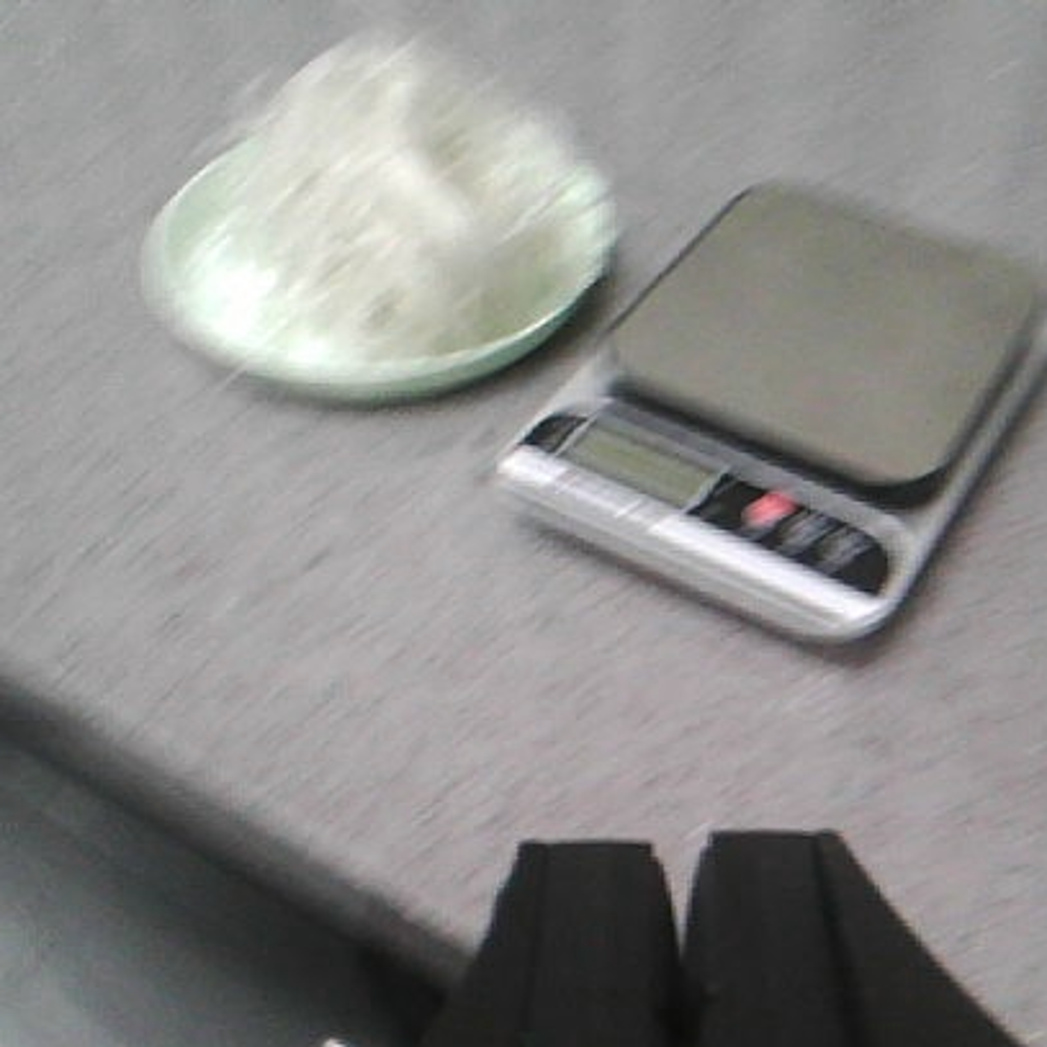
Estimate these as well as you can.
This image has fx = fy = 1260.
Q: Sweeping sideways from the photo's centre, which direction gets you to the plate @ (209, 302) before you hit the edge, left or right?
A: left
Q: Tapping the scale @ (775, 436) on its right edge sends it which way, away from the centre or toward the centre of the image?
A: toward the centre
